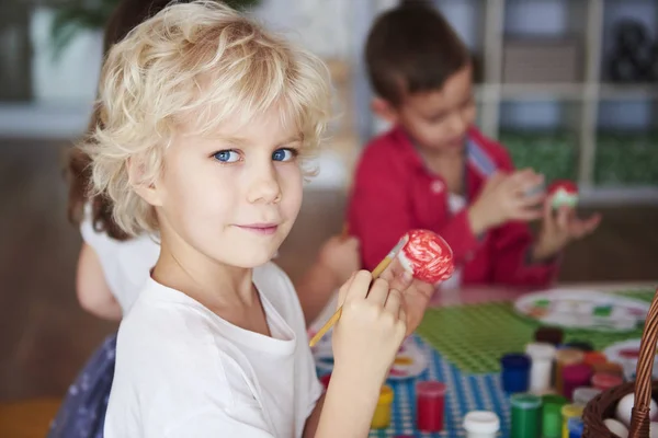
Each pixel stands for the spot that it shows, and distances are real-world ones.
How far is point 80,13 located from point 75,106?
136cm

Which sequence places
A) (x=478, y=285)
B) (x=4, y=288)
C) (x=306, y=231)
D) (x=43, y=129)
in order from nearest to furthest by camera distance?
(x=478, y=285), (x=4, y=288), (x=306, y=231), (x=43, y=129)

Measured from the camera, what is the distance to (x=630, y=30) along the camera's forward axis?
508 cm

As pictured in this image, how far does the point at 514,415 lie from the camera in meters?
1.12

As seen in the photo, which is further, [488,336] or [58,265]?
[58,265]

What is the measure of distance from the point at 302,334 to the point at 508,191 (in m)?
0.76

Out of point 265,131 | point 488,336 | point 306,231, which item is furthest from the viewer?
point 306,231

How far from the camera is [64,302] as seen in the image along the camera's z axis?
3.61 m

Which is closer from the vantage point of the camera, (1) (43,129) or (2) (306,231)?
(2) (306,231)

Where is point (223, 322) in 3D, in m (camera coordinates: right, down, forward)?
(-0.13, 0.13, 1.00)

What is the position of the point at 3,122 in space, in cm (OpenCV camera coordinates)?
(-293, -88, 742)

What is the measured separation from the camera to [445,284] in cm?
194

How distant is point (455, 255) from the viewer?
188 centimetres

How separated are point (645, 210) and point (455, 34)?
139 inches

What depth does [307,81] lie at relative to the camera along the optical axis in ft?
3.42

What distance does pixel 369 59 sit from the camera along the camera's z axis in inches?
80.9

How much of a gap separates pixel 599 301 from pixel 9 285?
9.59ft

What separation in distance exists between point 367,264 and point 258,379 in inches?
41.3

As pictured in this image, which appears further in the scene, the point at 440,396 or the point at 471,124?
the point at 471,124

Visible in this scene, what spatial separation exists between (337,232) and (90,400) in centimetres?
348

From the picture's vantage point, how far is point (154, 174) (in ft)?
3.31

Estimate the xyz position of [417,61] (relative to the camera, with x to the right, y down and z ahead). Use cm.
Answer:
(21, -37, 191)

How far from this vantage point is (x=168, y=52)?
0.98 m
